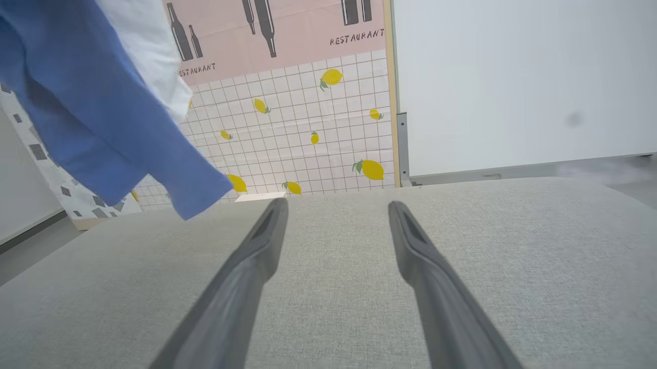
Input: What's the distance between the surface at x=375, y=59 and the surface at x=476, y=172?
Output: 691 mm
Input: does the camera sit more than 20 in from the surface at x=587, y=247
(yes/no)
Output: No
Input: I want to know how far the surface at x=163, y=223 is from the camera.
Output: 500 mm
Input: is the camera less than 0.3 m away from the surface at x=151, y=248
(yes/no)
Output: No
